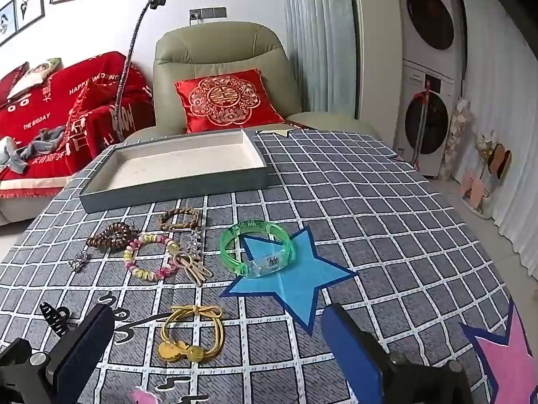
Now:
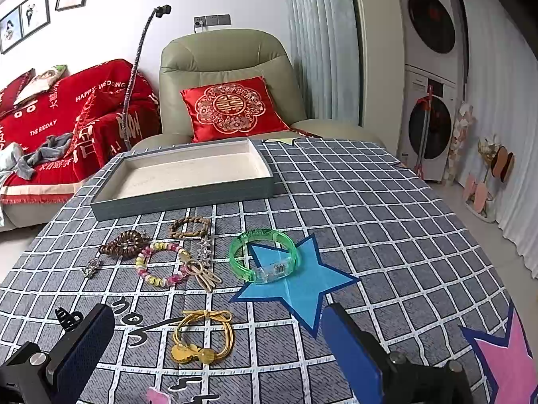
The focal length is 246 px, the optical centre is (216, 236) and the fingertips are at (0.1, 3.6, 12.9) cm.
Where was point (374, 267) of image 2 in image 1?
[372, 261]
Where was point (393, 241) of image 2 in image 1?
[391, 235]
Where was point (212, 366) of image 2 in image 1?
[201, 364]
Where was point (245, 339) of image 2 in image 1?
[236, 336]
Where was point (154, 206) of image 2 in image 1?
[144, 198]
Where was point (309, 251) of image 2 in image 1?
[303, 244]
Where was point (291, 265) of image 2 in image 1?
[285, 258]
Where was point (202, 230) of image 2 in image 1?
[192, 221]
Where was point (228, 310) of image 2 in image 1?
[219, 305]
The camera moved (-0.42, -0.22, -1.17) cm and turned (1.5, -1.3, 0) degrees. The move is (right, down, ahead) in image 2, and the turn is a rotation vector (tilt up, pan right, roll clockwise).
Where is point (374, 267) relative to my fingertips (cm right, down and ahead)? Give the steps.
Match in image 1: (372, 261)
Lens distortion: too large to triangulate
Depth by eye ≈ 23.3 cm
Right of the camera ≈ 17.8 cm
Down from the camera ≈ 3.5 cm
Offset = (right, down, depth) − fingertips = (17.8, 3.5, 23.3) − (0.1, 3.6, 12.9) = (17.7, -0.1, 10.4) cm
Is that point where the fingertips would close? no
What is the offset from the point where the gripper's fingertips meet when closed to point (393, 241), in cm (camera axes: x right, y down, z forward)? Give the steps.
Match in image 1: (391, 235)
Lens distortion: too large to triangulate
Depth by eye ≈ 25.9 cm
Right of the camera ≈ 23.0 cm
Down from the camera ≈ 0.7 cm
Offset = (right, down, depth) − fingertips = (23.0, 0.7, 25.9) − (0.1, 3.6, 12.9) = (22.9, -2.9, 13.0) cm
Is that point where the fingertips would close? no
